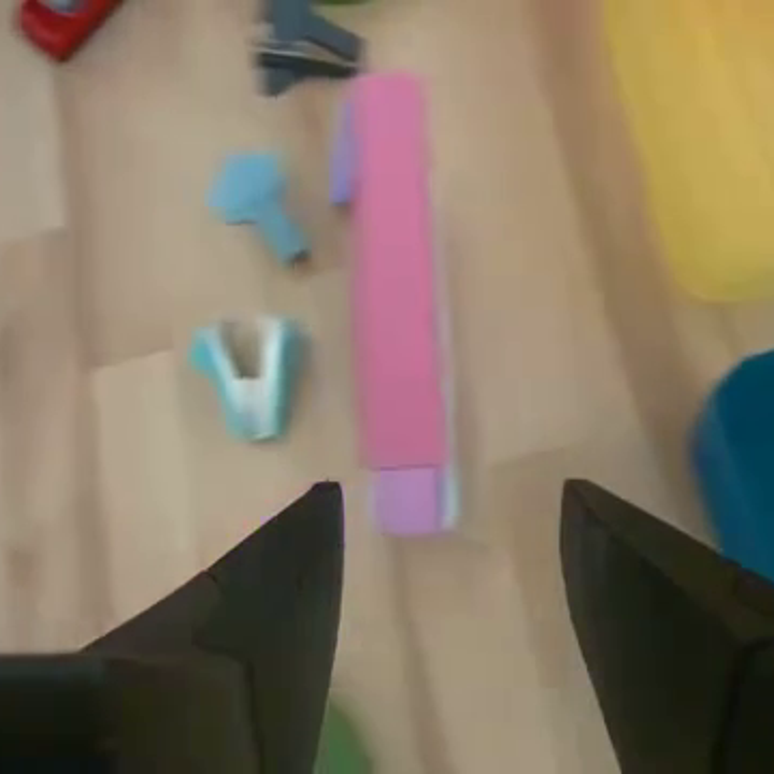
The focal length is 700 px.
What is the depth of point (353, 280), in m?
0.329
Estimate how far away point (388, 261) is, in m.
0.255
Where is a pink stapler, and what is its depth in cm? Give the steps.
Location: (381, 183)
Opposite edges: (371, 76), (416, 534)
Size in the image = sqrt((416 - 371)^2 + (534 - 76)^2) = 460 px
True size: about 17.2 cm
Distance from the camera = focal length * true size / size in the image = 700 * 17.2 / 460 = 26.2 cm
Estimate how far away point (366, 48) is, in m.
0.354
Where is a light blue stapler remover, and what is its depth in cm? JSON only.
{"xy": [256, 396], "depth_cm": 31.0}
